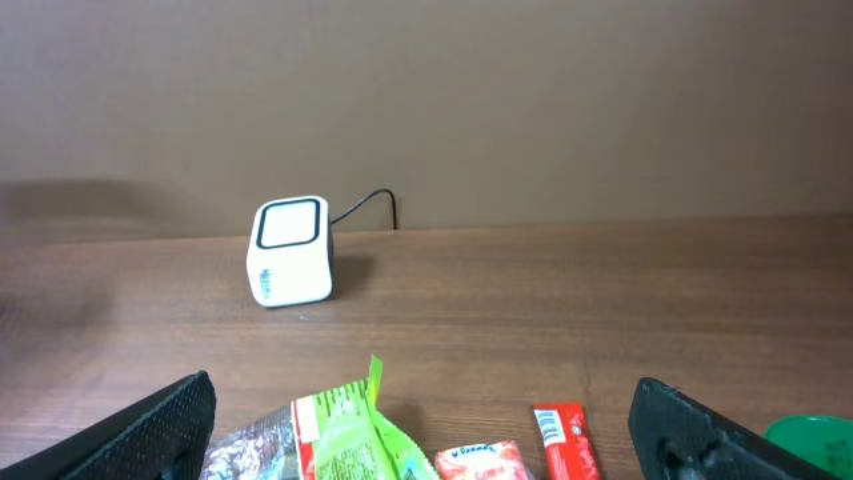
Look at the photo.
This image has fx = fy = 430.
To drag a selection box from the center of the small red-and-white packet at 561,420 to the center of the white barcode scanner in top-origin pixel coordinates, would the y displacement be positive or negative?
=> negative
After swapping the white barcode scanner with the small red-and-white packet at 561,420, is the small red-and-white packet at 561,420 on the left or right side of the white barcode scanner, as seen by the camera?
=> left
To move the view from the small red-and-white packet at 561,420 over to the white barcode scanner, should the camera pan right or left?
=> left
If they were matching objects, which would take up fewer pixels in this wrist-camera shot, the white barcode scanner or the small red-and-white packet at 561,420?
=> the white barcode scanner
